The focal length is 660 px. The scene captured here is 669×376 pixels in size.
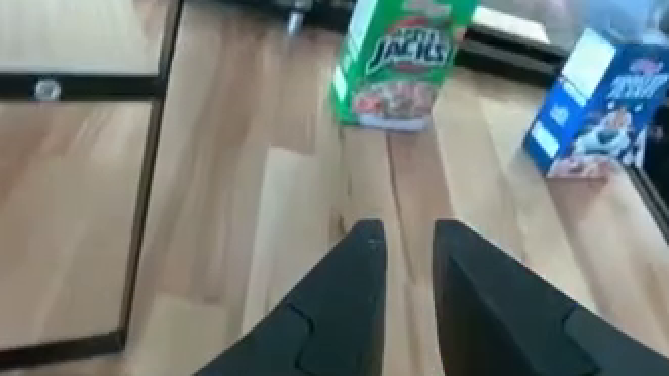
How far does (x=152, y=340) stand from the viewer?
12.32 inches

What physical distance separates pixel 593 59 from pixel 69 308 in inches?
15.14

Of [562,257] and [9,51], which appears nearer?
[9,51]

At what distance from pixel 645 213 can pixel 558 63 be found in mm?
215

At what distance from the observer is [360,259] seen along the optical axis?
0.088 metres

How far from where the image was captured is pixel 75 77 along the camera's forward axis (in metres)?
0.203

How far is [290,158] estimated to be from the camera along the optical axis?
448 mm

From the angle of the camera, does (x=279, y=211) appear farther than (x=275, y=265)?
Yes

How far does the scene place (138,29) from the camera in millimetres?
232

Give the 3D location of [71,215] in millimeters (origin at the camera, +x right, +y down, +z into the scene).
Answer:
(-140, 14, 356)

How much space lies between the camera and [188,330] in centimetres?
32.2

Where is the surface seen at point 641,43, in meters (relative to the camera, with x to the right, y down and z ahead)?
(0.221, -0.104, 0.456)

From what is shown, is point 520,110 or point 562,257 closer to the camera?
point 562,257

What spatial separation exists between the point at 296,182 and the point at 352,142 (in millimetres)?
73

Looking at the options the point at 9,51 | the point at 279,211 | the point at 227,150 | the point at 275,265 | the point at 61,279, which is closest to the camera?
the point at 9,51

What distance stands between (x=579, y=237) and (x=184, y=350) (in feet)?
0.978

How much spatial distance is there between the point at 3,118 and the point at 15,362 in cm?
17.3

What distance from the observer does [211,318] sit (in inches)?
13.04

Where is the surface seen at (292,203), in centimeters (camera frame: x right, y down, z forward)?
(-2.6, 0.9, 41.4)

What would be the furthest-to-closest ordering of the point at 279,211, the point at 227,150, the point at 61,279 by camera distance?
the point at 227,150
the point at 279,211
the point at 61,279

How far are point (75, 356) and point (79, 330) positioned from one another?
15 millimetres

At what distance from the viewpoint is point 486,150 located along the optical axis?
53.1 centimetres

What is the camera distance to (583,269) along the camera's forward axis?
1.464 feet
